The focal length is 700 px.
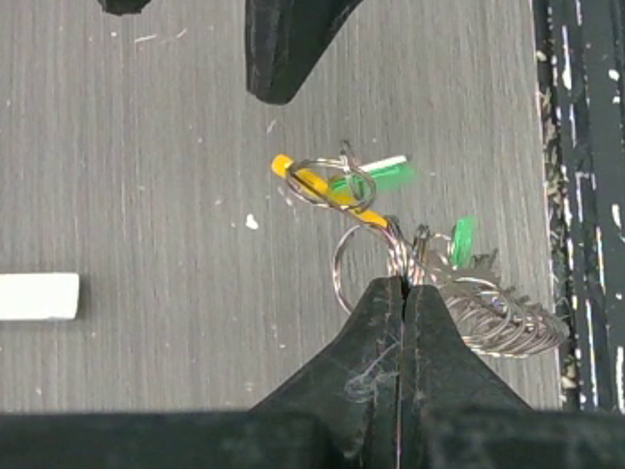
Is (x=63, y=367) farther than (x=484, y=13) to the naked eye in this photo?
Yes

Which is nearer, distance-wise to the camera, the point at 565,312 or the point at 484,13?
the point at 565,312

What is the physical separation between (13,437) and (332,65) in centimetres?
44.4

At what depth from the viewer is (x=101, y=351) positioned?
19.24 inches

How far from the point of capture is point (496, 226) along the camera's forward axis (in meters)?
0.425

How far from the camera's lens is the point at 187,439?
0.119 ft

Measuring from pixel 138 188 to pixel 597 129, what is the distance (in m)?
0.303

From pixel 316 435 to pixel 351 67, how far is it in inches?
17.09

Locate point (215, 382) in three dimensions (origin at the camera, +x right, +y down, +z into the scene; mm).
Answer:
(-60, 95, 465)

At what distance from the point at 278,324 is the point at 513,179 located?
0.175 metres

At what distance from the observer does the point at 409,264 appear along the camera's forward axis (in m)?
0.146

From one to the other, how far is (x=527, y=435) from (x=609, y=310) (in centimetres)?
40.6

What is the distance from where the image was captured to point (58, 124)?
20.20 inches

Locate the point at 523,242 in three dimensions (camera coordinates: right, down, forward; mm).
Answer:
(130, 5, 420)

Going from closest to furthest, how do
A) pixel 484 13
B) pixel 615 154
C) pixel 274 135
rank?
1. pixel 615 154
2. pixel 484 13
3. pixel 274 135

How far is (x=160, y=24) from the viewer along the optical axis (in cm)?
49.9

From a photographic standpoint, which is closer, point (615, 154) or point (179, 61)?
point (615, 154)

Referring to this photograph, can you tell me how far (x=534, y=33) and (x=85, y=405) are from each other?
1.250 feet

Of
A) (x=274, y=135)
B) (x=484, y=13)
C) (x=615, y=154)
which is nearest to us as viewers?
(x=615, y=154)

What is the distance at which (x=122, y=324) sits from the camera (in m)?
0.486

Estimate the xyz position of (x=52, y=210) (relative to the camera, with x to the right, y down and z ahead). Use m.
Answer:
(-0.176, -0.017, 0.508)

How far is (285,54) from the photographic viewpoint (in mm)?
145

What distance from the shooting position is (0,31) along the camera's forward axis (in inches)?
20.98
